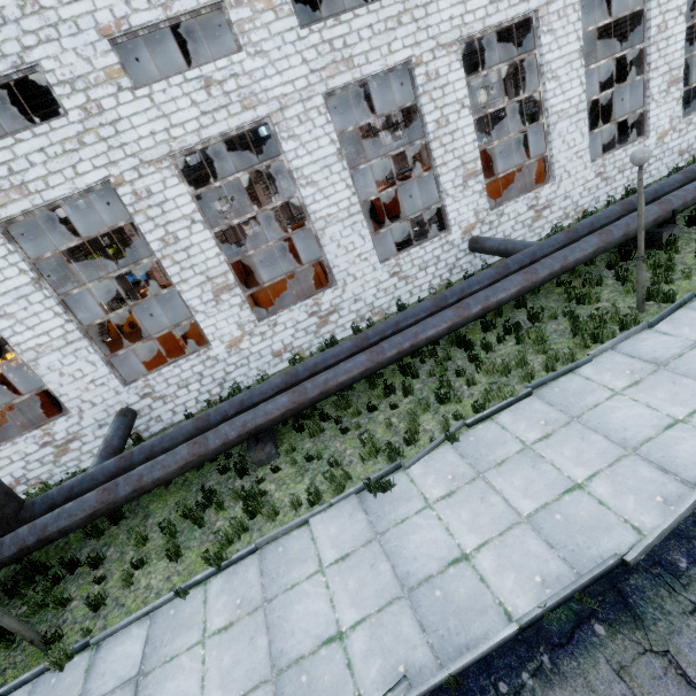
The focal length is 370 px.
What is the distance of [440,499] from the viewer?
240 inches

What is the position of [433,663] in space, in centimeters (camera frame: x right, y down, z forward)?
(100, 370, 429)

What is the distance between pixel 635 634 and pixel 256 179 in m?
28.2

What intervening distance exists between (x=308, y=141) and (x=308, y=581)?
35.2 ft

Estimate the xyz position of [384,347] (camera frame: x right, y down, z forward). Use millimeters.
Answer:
(846, -5, 8618)

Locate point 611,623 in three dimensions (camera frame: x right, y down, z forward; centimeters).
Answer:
(290, 303, 403)

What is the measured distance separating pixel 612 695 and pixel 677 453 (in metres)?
3.36

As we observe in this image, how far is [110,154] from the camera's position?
9276 mm

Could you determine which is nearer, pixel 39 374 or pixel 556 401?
pixel 556 401

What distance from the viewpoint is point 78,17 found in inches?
327

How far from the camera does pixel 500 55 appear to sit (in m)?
28.4

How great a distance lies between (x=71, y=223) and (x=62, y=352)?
18112 mm

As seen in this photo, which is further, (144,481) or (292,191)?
(292,191)

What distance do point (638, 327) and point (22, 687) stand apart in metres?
13.0

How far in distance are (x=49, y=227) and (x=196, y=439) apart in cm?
2362

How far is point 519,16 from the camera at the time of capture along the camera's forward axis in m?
11.3

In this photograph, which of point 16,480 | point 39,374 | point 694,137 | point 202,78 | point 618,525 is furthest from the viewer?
point 694,137

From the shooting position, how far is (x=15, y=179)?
8.87 m

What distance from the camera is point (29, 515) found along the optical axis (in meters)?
8.24

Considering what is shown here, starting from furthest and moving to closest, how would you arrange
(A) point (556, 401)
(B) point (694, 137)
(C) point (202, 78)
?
(B) point (694, 137) > (C) point (202, 78) > (A) point (556, 401)

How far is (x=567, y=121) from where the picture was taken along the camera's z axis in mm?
12903

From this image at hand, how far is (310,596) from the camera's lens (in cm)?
549

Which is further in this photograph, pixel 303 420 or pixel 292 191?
pixel 292 191
